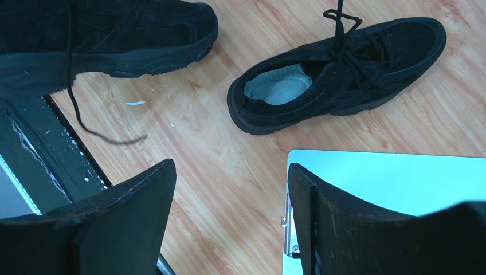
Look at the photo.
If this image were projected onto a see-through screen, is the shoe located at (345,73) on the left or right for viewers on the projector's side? right
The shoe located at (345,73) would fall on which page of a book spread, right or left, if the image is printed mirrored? left
